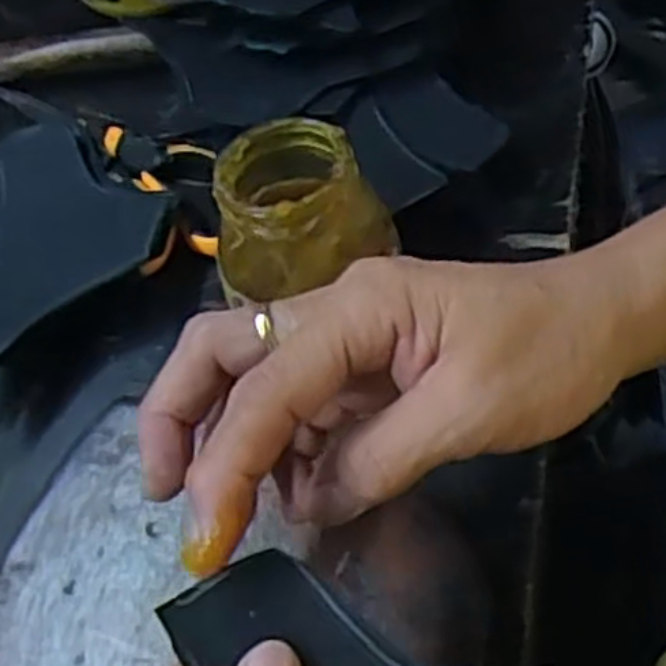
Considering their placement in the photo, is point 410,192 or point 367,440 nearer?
point 367,440

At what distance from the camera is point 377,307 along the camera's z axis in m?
0.257

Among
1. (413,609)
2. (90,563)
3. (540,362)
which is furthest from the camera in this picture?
(90,563)

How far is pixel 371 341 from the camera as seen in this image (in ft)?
0.838

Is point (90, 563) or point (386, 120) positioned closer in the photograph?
point (90, 563)

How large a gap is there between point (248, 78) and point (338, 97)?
4.3cm

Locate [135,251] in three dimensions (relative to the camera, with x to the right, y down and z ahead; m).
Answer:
(-0.084, -0.035, 0.425)

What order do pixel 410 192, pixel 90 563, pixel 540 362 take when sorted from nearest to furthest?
pixel 540 362 → pixel 90 563 → pixel 410 192

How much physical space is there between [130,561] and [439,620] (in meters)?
0.110

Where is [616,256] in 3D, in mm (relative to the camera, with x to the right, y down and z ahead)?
(84, -23, 280)

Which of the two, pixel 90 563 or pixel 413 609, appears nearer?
pixel 413 609

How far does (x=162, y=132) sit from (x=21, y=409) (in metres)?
0.161

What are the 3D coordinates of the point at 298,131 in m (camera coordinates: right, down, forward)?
(-0.012, -0.076, 0.370)

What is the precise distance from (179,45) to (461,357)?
304 mm

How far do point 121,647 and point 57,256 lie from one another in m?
0.184

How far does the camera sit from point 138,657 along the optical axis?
322 millimetres

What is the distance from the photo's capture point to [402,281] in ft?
0.856

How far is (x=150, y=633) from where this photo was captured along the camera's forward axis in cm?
32.6

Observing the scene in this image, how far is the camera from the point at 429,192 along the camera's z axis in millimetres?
413

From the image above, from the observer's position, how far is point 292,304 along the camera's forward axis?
28.4 centimetres

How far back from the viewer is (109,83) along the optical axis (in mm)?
542

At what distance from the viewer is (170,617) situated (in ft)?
0.815

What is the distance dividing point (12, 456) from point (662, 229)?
0.273 metres
